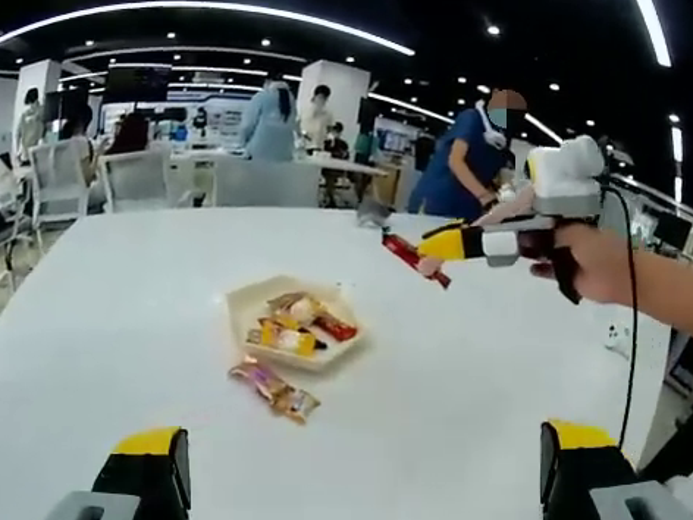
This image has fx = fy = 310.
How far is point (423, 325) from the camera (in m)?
0.53
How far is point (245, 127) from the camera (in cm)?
208.4
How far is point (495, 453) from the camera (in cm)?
29.9
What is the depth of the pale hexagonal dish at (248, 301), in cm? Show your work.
Real size ≈ 20.0 cm
Edges: (228, 307), (361, 337)
Apparent size = sqrt((361 - 228)^2 + (337 - 307)^2) = 136 px
Depth = focal length * real size / apparent size = 310 * 20.0 / 136 = 45.6 cm
